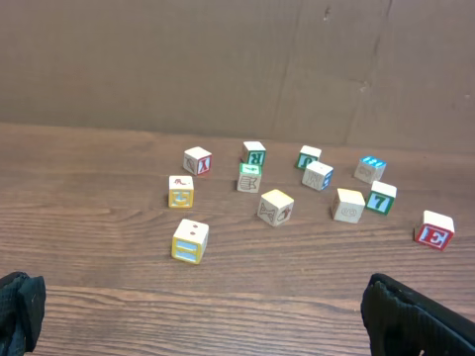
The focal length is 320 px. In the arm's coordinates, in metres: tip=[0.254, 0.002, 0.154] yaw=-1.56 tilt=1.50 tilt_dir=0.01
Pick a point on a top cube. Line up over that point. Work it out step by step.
Top cube: at (197, 157)
Spot straight below the gripper: below the image
Offset right in the image: about 0.020 m
Offset up in the image: about 0.360 m
Image right, in the arm's axes = (cos(yaw), sin(yaw)) = (cos(-1.56), sin(-1.56)) = (0.011, -1.000)
Image up, in the arm's axes = (-sin(yaw), cos(yaw)) = (1.000, 0.011)
Move = offset right * image right + offset up * image up = 0.020 * (0.011, -1.000) + 0.360 * (1.000, 0.011) = (0.360, -0.016) m
New position = tip + move = (0.254, 0.002) + (0.360, -0.016) = (0.614, -0.014) m
Distance to move = sqrt(0.360^2 + (-0.016)^2) = 0.360 m
Lined up to begin with (within 0.02 m)? 0.360 >= 0.02, so no
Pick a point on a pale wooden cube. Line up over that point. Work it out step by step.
Pale wooden cube: at (276, 202)
Spot straight below the gripper: below the image
Offset right in the image: about 0.114 m
Offset up in the image: about 0.254 m
Image right, in the arm's axes = (cos(yaw), sin(yaw)) = (cos(-1.56), sin(-1.56)) = (0.011, -1.000)
Image up, in the arm's axes = (-sin(yaw), cos(yaw)) = (1.000, 0.011)
Move = offset right * image right + offset up * image up = 0.114 * (0.011, -1.000) + 0.254 * (1.000, 0.011) = (0.255, -0.111) m
New position = tip + move = (0.254, 0.002) + (0.255, -0.111) = (0.509, -0.109) m
Distance to move = sqrt(0.255^2 + (-0.111)^2) = 0.278 m
Lined up to begin with (within 0.02 m)? 0.278 >= 0.02, so no
